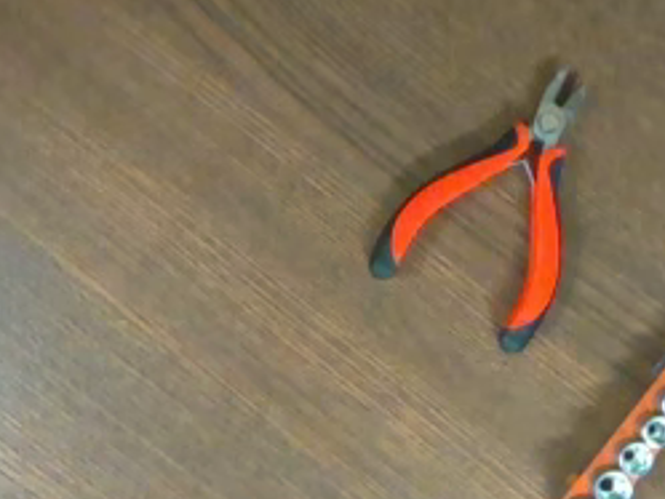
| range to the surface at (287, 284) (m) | 0.344 |
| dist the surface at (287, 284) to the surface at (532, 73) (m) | 0.130 |
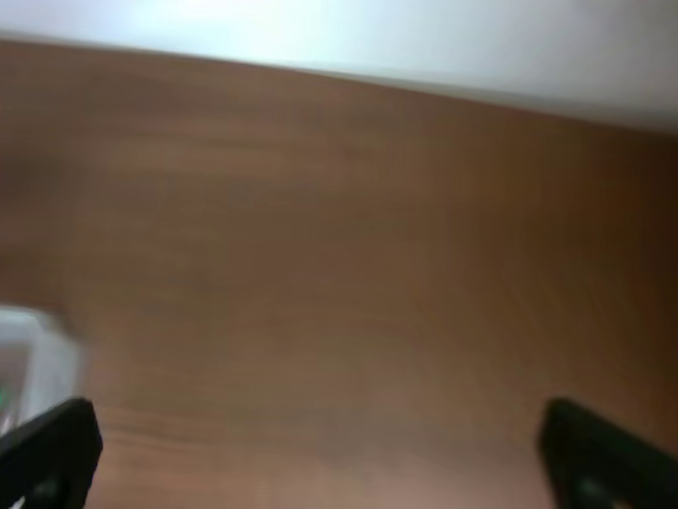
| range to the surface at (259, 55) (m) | 0.533 |
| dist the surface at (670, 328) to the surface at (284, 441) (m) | 0.415 |
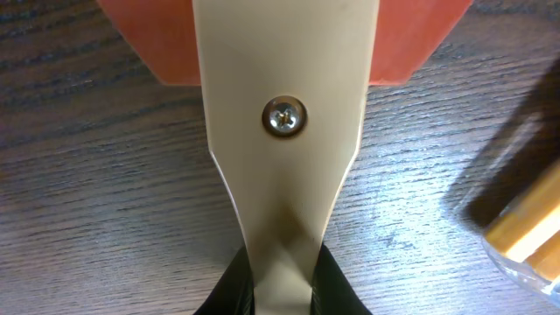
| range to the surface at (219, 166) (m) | 0.066 |
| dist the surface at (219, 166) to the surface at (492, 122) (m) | 0.076 |
